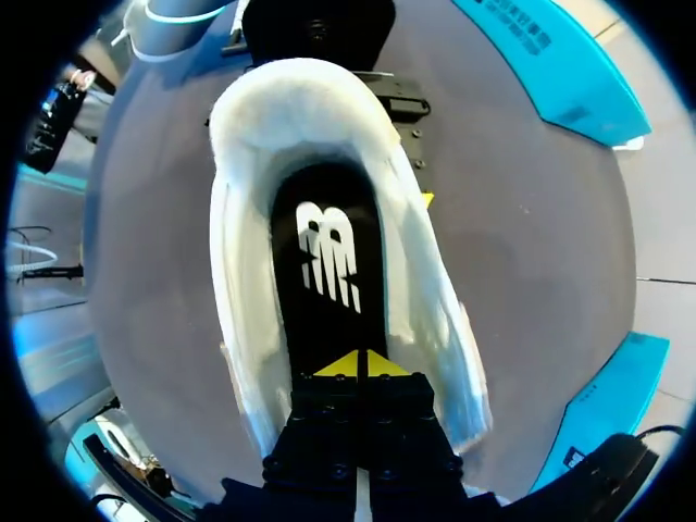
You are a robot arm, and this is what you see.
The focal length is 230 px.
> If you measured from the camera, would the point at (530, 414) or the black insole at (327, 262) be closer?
black insole at (327, 262)
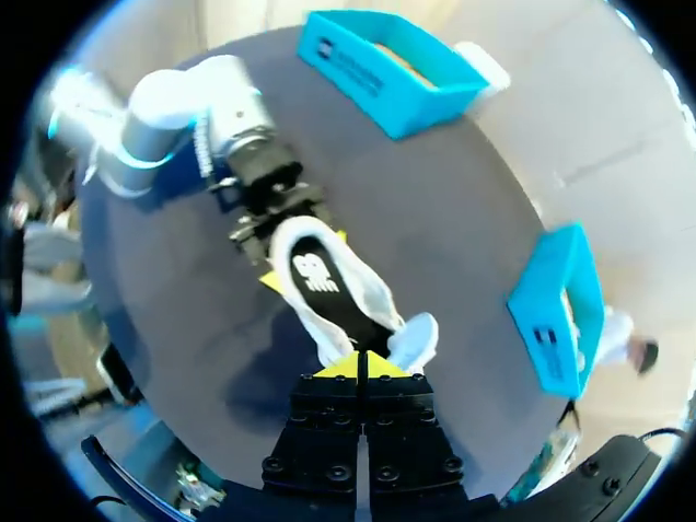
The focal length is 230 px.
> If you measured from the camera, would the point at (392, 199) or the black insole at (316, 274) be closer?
black insole at (316, 274)
